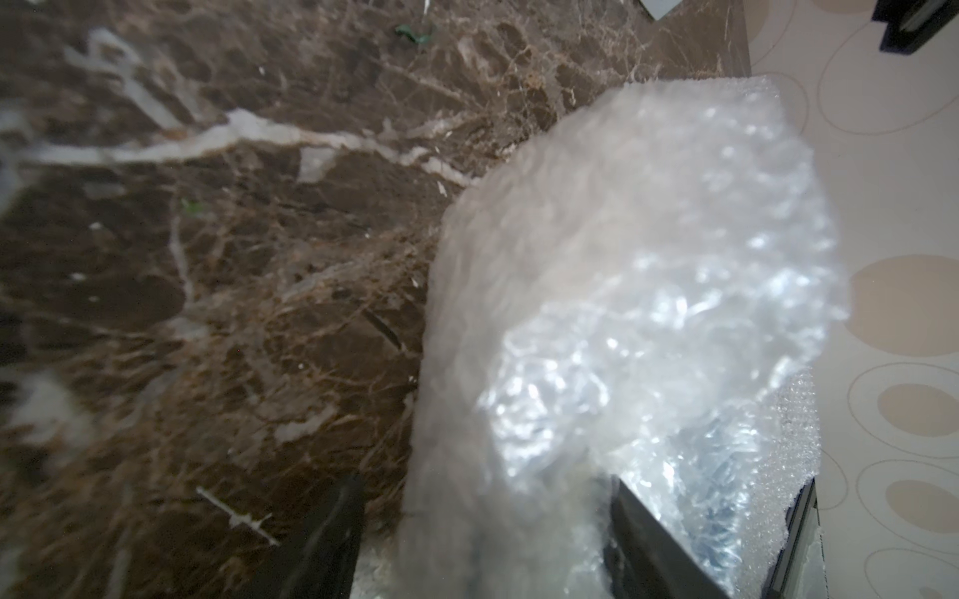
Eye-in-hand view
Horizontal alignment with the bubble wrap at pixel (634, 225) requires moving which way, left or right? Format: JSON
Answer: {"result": "right"}
